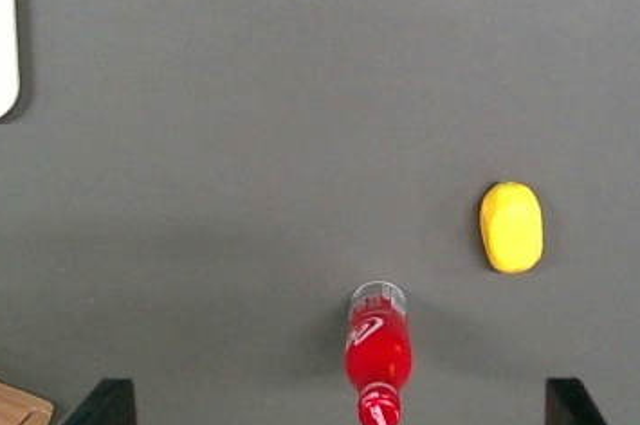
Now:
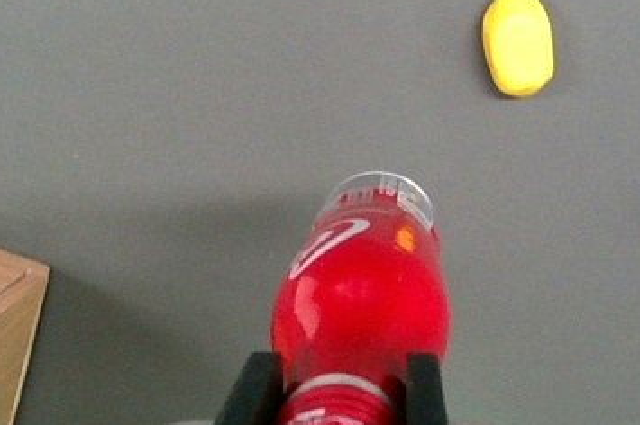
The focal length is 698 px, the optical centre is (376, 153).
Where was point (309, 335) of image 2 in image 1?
moved
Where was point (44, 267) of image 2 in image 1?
[48, 404]
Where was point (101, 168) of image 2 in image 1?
[116, 313]
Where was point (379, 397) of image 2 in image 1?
moved
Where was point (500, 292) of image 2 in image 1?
out of view
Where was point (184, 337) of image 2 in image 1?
out of view
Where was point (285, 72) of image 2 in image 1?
[299, 236]
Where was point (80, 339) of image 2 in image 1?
out of view
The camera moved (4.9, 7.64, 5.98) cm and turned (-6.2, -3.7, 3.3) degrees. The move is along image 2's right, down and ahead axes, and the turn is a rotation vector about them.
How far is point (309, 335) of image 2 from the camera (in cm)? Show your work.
In image 1: it moved, so can't triangulate
Estimated depth: about 17.0 cm
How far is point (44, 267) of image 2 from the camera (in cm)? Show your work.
In image 1: (48, 404)
Lens distortion: small
Corrected for the turn = (48, 404) rotated by (6.2, 3.7, -3.3) degrees = (123, 332)
Parallax in x = 123 - 44 = 79 px
Pixels from centre = 123 - 376 = -253 px
Depth = (focal length * move right - pixels from centre * move ahead) / parallax = (698 * 4.9 - (-253) * 5.98) / 79 = (3420.2 - (-1512.94)) / 79 = 4933.14 / 79 = 62.4 cm
